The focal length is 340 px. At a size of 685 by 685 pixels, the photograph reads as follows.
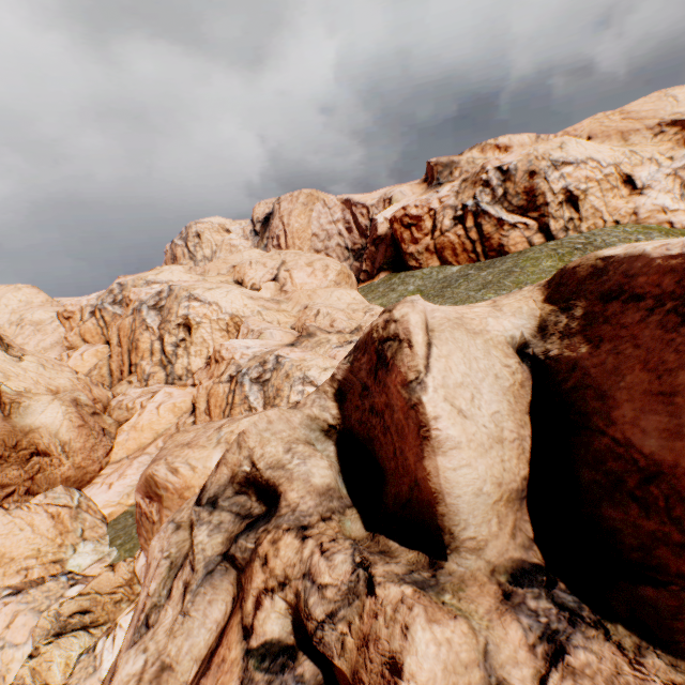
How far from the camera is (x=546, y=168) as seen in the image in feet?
156

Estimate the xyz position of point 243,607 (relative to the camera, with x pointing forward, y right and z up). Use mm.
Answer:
(3744, -1082, -2896)

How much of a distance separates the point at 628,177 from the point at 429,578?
65.5m

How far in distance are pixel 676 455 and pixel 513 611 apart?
5.59 ft

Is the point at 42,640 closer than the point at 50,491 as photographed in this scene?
Yes

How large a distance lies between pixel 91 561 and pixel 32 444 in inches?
349

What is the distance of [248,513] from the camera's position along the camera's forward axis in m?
5.02

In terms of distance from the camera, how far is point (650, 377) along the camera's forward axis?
9.38 feet

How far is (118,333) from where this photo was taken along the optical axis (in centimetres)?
4847

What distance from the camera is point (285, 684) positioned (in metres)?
3.02

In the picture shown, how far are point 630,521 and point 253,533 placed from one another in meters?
3.98

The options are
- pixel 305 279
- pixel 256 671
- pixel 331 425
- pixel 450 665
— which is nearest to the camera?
pixel 450 665

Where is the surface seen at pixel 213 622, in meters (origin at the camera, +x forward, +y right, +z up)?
(4.22, -1.59, -3.45)

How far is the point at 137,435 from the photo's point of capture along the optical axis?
97.7 ft

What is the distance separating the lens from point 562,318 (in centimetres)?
411

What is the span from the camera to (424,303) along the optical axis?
14.1ft

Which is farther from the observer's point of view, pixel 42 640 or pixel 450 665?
pixel 42 640

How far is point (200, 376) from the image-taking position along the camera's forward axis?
33094 mm

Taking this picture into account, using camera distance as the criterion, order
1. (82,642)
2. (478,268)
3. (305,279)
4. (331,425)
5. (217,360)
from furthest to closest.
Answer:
(305,279) > (478,268) > (217,360) > (82,642) > (331,425)

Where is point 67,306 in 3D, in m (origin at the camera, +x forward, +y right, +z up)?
(57.75, -46.29, 6.05)

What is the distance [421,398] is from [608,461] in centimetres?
174

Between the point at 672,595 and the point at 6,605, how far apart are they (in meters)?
17.4

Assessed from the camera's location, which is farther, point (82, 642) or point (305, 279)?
point (305, 279)
